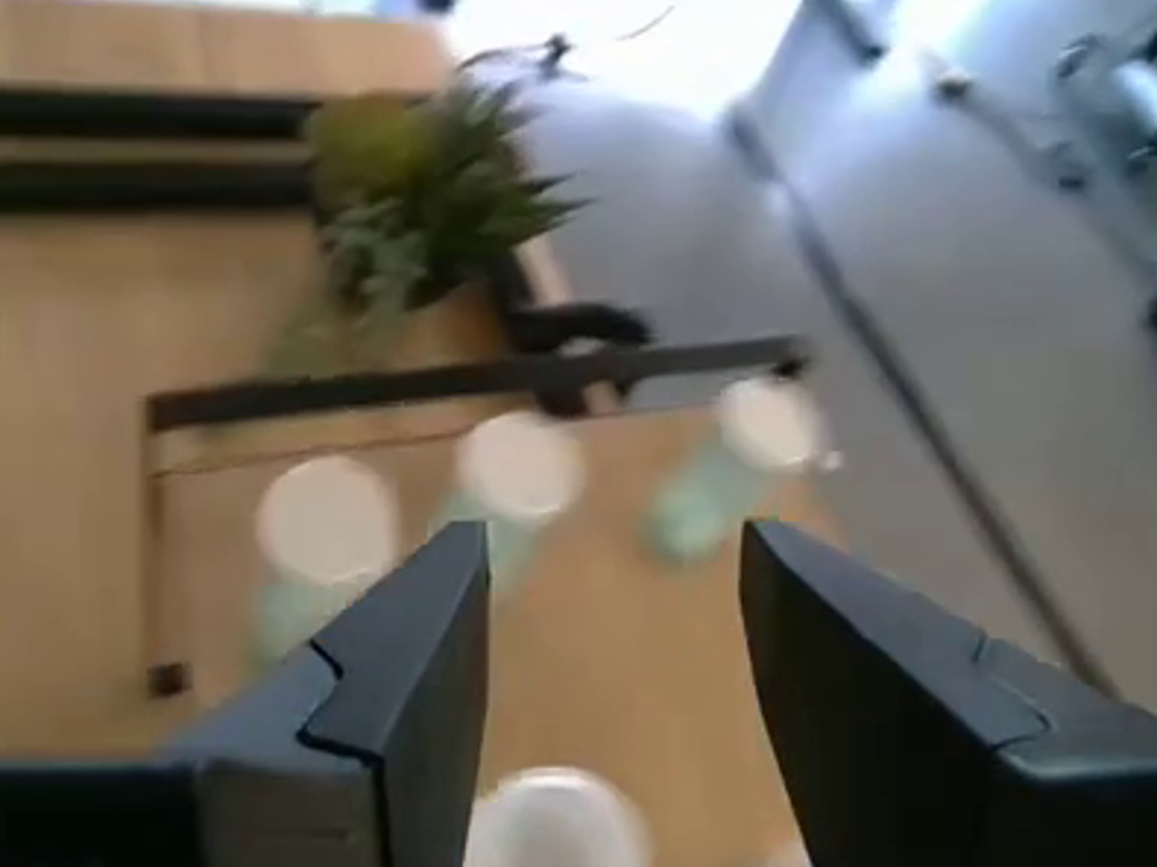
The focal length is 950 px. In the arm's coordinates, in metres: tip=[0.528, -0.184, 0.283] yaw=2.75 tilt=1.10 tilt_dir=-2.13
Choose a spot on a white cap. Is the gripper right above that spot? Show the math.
White cap: at (552, 847)
Where the gripper would land: below the picture
Error right in the picture ≈ 0.020 m
Error up in the picture ≈ -0.006 m (as if seen from straight overhead; perspective puts the point's pixel above the landing spot)
Picture right, in the arm's axes = (cos(yaw), sin(yaw)) = (cos(2.75), sin(2.75)) = (-0.924, 0.382)
Picture up, in the arm's axes = (-sin(yaw), cos(yaw)) = (-0.382, -0.924)
Move = error right × picture right + error up × picture up = 0.020 × (-0.924, 0.382) + (-0.006) × (-0.382, -0.924) = (-0.016, 0.013) m
Goal = tip + move = (0.528, -0.184) + (-0.016, 0.013) = (0.512, -0.171) m
Length of the move = √((-0.016)² + 0.013²) = 0.021 m
Lined up (within 0.02 m)? 0.021 ≥ 0.02, so no
